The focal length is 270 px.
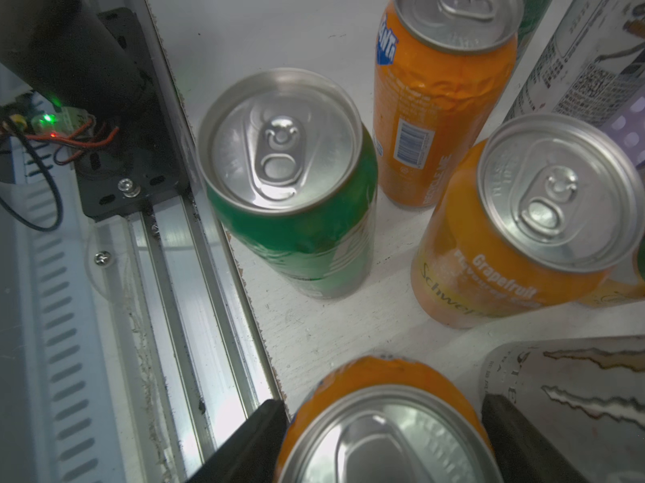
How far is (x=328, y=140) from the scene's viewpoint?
3.62 inches

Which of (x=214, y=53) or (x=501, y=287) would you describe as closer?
(x=501, y=287)

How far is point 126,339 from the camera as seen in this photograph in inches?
7.74

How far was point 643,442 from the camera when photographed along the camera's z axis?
0.059 metres

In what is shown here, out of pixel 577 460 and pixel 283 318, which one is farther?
pixel 283 318

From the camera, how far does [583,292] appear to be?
0.074 metres

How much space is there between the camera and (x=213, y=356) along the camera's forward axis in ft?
0.616

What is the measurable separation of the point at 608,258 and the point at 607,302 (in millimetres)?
117

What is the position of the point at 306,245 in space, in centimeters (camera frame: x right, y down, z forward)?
(-0.5, 0.2, 9.7)

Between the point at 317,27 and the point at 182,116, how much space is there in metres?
0.148

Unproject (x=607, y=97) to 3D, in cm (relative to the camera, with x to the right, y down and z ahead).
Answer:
(14.0, -6.7, 11.6)

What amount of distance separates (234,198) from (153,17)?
30.2 cm

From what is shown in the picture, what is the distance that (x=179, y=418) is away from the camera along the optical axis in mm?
178

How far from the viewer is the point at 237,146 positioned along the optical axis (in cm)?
9.5

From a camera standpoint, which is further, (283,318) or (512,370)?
(283,318)

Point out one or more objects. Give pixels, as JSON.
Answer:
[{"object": "orange can", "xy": [387, 437]}]

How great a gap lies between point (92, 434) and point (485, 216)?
0.240 m

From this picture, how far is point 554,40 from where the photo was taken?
0.127 m
